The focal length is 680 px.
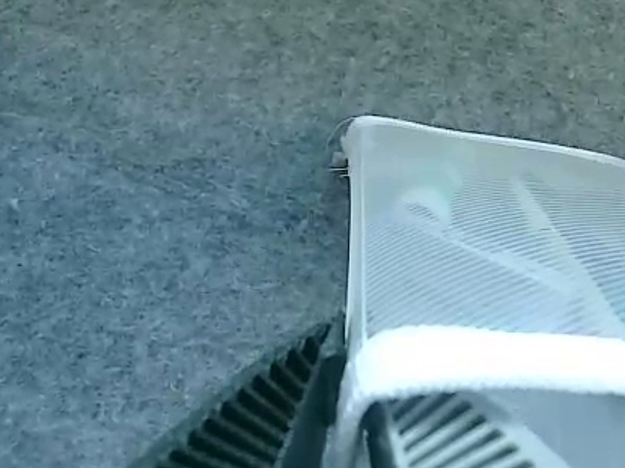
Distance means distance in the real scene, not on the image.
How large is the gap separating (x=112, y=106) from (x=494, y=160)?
0.547 feet

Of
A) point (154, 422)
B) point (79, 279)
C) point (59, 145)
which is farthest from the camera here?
point (59, 145)

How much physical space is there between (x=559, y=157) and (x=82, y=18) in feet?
0.740

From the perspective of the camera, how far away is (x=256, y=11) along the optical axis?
32.5cm

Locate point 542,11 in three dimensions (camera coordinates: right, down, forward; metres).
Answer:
(0.113, -0.109, 0.326)

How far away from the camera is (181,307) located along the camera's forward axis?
26.8 cm

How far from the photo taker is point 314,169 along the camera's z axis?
29.2 cm

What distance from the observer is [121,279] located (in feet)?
0.894

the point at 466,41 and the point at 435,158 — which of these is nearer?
the point at 435,158

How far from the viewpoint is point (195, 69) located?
0.312 metres

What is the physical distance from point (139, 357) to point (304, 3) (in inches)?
7.11

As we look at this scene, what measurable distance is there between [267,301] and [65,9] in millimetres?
172

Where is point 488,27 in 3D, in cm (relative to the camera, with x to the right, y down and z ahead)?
(8.5, -9.9, 32.2)

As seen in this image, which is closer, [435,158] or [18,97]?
[435,158]

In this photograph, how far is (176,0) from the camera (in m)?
0.328

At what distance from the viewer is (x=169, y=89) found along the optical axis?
1.011 ft

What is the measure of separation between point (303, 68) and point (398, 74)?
0.044 meters

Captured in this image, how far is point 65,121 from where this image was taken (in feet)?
0.990

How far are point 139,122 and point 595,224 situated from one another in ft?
0.634

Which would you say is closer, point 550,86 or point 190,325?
point 190,325

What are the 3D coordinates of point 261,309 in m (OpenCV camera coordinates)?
(-0.020, 0.029, 0.267)

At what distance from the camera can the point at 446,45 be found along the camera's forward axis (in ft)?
1.042

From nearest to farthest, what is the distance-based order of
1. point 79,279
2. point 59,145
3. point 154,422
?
1. point 154,422
2. point 79,279
3. point 59,145
